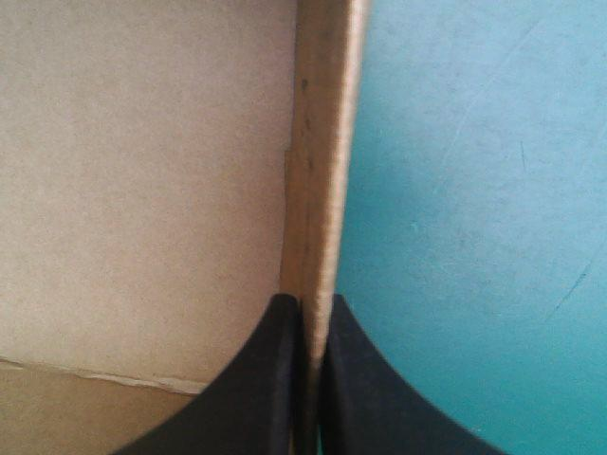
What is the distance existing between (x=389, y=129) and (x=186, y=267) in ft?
0.328

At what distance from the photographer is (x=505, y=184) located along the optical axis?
0.599ft

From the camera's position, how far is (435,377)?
0.673ft

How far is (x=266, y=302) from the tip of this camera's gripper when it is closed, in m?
0.076

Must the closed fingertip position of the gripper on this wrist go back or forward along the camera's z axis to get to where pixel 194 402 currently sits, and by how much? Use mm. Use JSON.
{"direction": "back", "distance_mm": 50}

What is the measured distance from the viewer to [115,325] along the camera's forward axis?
0.205 metres

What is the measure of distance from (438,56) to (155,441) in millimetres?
158

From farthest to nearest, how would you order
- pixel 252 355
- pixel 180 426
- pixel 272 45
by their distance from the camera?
pixel 272 45 > pixel 252 355 > pixel 180 426

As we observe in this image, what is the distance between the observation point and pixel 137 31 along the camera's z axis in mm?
174

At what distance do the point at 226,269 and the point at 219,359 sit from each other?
4.2 cm

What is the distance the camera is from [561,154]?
0.178 meters

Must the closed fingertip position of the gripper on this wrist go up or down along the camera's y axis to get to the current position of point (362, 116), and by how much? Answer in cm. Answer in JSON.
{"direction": "up", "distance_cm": 6.7}

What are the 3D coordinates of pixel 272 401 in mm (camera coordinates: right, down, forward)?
(-5, 30, 73)

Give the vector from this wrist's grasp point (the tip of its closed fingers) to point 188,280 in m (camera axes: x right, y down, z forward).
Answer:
(-0.049, -0.001, 0.074)

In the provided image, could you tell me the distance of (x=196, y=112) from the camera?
0.589 feet

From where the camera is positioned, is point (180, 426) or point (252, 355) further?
point (252, 355)

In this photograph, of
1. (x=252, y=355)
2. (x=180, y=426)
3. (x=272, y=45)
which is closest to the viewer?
(x=180, y=426)

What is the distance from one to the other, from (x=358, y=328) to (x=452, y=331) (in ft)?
0.380

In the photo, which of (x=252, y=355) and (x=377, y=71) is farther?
(x=377, y=71)

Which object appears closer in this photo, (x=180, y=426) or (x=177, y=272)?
(x=180, y=426)

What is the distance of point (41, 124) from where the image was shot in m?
0.186

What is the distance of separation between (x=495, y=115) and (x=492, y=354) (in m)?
0.100

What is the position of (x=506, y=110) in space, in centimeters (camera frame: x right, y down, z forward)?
(7.6, -3.6, 17.6)

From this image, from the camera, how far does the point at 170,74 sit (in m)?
0.177

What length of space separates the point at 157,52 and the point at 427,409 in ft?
0.505

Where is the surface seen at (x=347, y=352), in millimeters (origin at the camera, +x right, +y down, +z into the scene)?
(9, 28, 89)

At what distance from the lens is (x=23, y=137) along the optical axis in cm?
18.8
